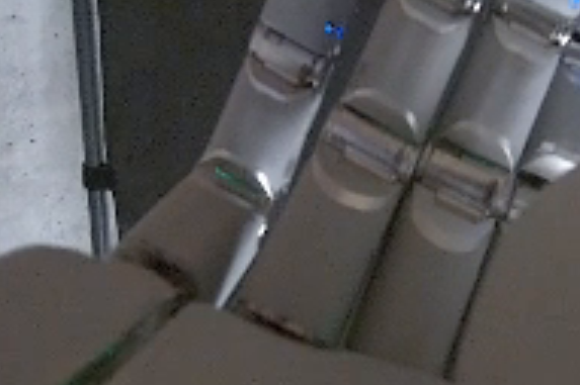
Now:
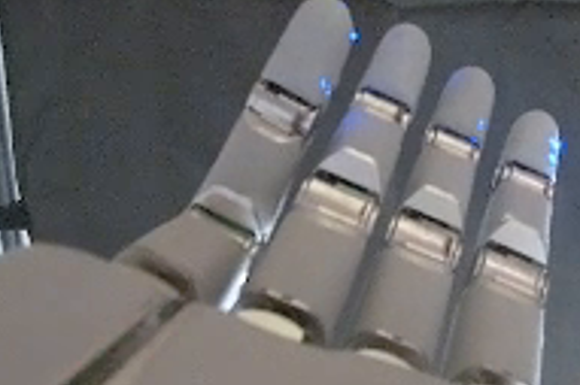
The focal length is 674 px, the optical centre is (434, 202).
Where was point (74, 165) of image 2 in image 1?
[157, 134]
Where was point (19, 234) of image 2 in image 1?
[104, 194]
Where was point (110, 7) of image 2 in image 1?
out of view
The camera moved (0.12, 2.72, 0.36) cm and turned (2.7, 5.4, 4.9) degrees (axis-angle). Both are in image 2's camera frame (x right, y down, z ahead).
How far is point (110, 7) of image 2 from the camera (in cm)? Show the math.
Match in image 1: out of view, so can't triangulate
Depth by eye ≈ 59.3 cm
